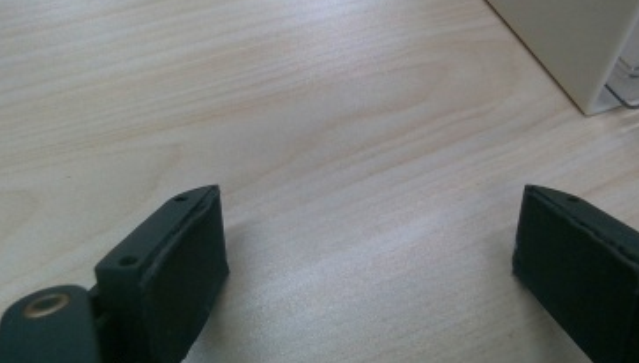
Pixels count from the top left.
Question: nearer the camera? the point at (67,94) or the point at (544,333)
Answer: the point at (544,333)

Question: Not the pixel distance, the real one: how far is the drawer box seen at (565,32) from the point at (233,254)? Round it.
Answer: 12 cm

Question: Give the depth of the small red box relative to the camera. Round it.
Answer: This photo doesn't show any small red box.

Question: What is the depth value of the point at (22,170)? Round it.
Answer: 12 cm

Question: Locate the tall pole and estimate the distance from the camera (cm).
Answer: No tall pole in view, so I can't say.

